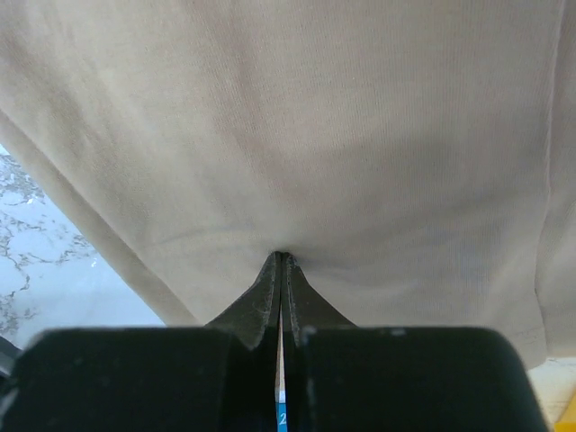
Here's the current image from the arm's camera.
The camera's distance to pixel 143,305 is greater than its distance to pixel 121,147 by 6.4 cm.
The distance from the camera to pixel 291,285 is 10.9 cm.
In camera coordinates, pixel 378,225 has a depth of 13.3 cm.
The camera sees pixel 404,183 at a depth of 12.0 cm.
